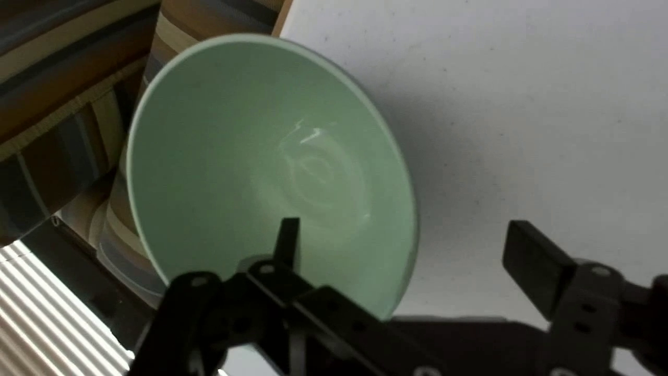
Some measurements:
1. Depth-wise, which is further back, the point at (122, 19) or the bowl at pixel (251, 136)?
The point at (122, 19).
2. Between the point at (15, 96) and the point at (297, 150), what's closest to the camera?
The point at (297, 150).
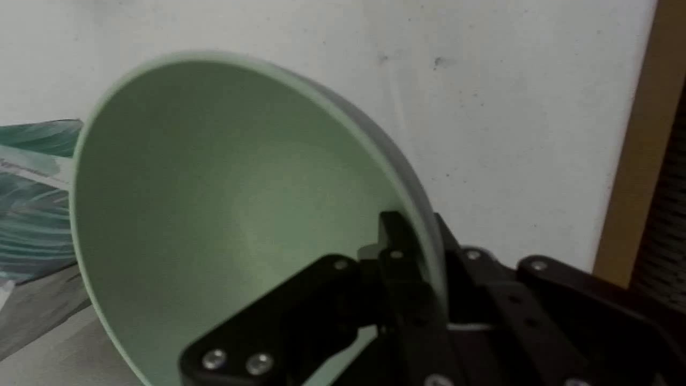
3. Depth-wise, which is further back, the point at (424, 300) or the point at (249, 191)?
The point at (249, 191).
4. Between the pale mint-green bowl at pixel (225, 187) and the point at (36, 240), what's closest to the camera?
The pale mint-green bowl at pixel (225, 187).
